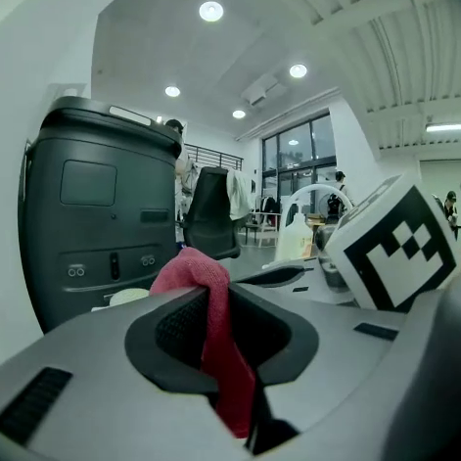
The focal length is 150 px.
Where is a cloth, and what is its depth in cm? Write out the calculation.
Position in the image: (239, 183)
Edges: (237, 171), (242, 217)
Span in pixels = √((242 − 237)² + (217 − 171)²) = 46 px
True span ≈ 29.2 cm
Distance = focal length × true span / span in pixels = 150 × 29.2 / 46 = 95.2 cm
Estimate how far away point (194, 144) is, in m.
5.61
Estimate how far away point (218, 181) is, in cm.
88.6
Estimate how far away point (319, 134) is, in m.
4.23
